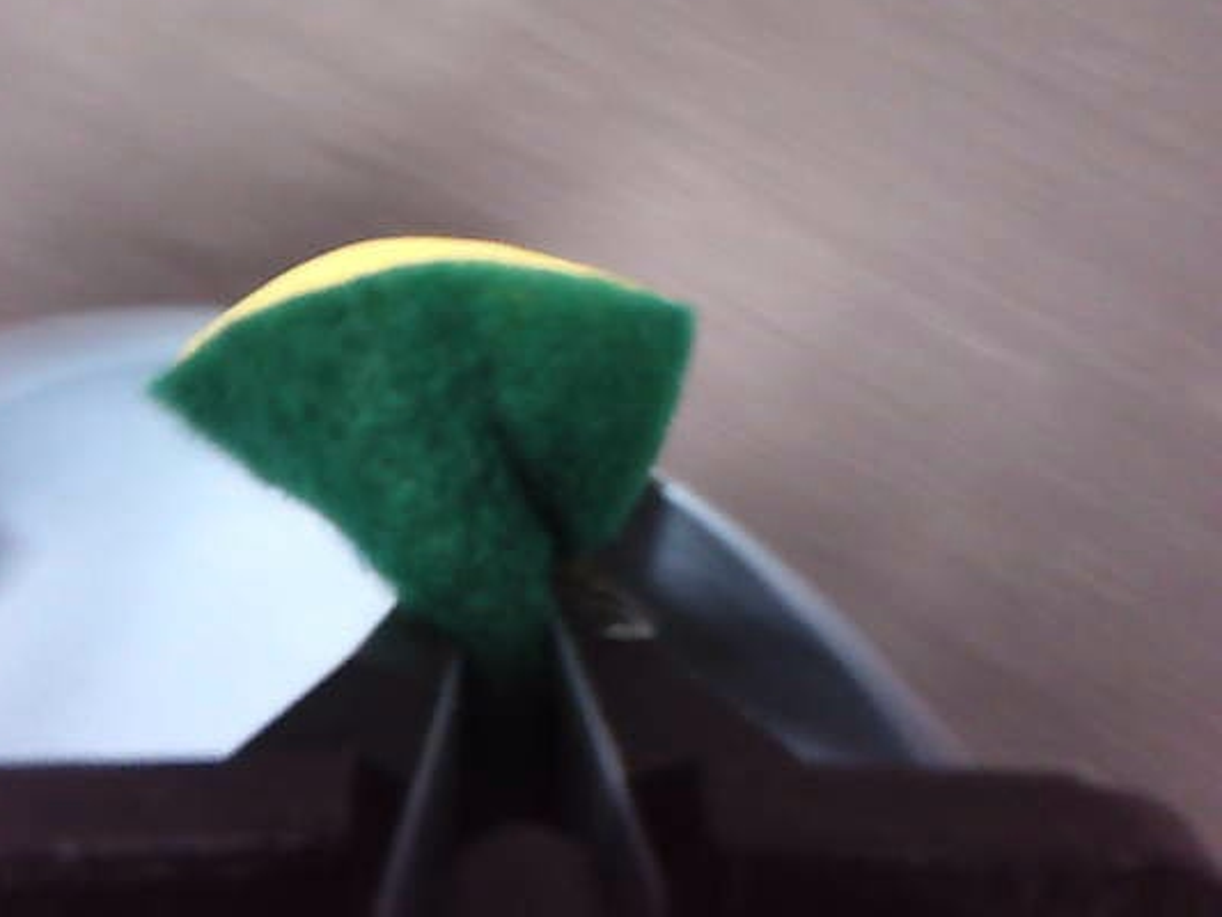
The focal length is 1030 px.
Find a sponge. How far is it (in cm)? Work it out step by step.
Position in the image: (466, 400)
Edges: (288, 273), (627, 516)
Size in the image = √((627 − 288)² + (516 − 273)²) = 417 px
Real size ≈ 4.7 cm
Depth = focal length × real size / size in the image = 1030 × 4.7 / 417 = 11.6 cm
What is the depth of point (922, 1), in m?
0.410
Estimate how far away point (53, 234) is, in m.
0.368
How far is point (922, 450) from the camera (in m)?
0.325
